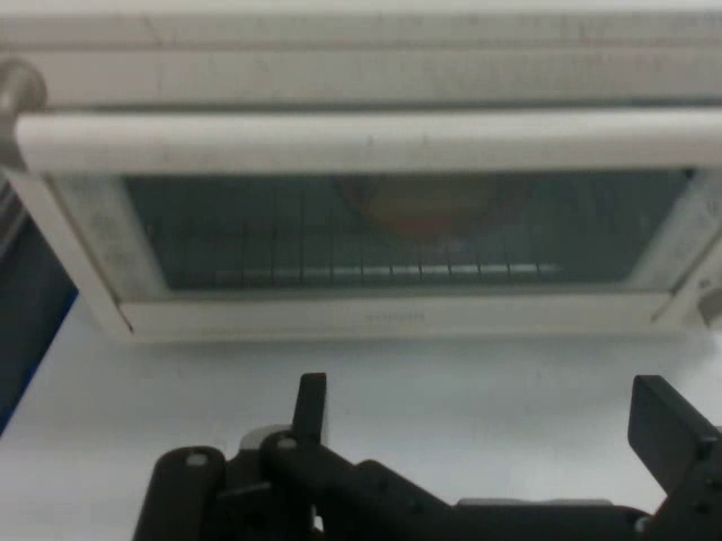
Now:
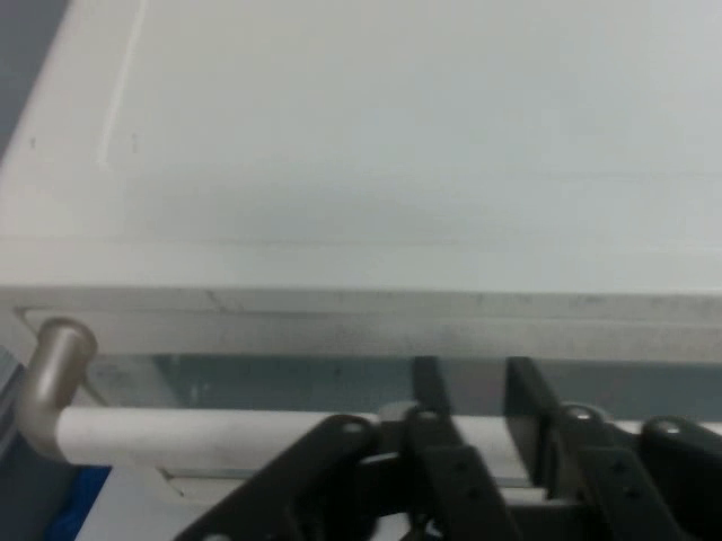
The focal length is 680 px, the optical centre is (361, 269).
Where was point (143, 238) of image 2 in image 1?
out of view
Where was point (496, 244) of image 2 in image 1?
out of view
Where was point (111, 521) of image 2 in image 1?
[63, 361]
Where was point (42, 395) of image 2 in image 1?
[1, 108]
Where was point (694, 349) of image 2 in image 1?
[560, 83]
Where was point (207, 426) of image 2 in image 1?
[148, 127]
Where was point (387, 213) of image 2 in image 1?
out of view
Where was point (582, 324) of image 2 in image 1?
[467, 54]
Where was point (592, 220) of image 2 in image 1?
out of view
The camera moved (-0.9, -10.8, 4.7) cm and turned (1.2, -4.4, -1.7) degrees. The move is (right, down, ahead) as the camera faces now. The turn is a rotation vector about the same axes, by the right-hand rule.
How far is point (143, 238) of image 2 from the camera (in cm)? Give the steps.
Same point in image 1: out of view, so can't triangulate
Depth by eye ≈ 26.3 cm
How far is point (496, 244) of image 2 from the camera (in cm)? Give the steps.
Same point in image 1: out of view, so can't triangulate
Depth by eye ≈ 25.6 cm
